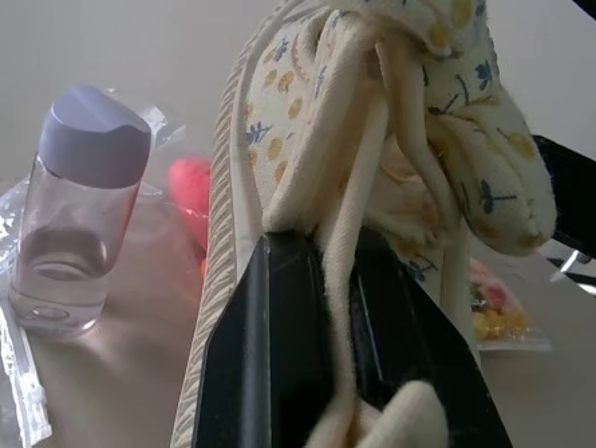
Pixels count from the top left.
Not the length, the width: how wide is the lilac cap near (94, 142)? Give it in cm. 5.1 centimeters.
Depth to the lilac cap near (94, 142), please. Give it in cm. 24.8 centimeters.
